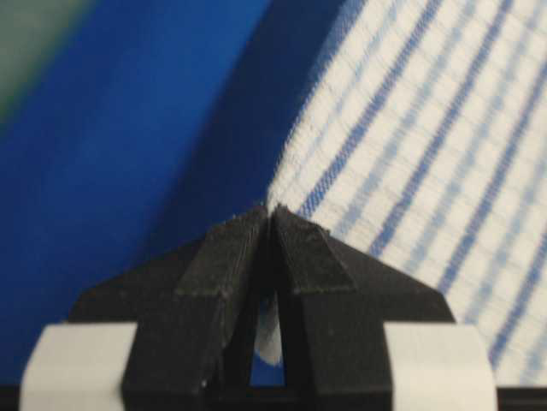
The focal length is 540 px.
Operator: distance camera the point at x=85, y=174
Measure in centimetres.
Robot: 22.9 cm
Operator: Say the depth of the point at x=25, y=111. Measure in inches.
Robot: 9.4 in
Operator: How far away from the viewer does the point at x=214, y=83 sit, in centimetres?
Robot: 23.8 cm
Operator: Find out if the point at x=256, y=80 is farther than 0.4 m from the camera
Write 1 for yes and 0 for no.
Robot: 0
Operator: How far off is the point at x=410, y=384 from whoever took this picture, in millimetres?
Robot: 66 mm
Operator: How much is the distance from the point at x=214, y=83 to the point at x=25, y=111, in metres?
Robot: 0.084 m
